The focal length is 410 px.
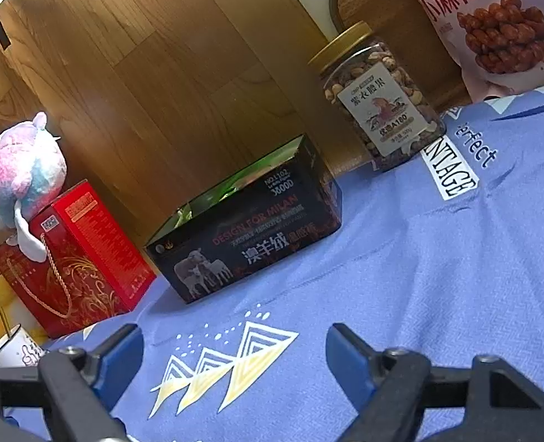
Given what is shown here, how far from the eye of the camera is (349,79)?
0.42 meters

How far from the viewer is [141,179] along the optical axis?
608 mm

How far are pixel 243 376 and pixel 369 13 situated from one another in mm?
436

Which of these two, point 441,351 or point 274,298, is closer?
point 441,351

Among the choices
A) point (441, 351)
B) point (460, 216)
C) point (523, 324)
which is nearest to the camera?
point (523, 324)

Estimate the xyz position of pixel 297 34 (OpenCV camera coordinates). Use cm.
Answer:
(3.7, -23.7, 48.9)

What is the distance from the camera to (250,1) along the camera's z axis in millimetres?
472

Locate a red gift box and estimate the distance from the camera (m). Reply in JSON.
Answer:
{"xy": [77, 254], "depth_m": 0.533}

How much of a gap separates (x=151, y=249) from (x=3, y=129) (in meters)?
0.41

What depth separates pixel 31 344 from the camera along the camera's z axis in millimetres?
508

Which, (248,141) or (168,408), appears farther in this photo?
(248,141)

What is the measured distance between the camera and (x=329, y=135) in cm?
54.5

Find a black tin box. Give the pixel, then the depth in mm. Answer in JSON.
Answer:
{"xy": [243, 237], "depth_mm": 412}

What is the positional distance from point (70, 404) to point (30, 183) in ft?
1.73

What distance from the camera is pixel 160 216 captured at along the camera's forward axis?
2.085 ft

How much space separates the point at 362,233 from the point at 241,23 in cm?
31.8

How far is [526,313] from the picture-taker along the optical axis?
173 mm

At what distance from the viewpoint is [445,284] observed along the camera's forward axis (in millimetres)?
226

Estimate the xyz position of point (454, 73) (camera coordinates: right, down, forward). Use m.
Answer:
(0.233, -0.184, 0.462)
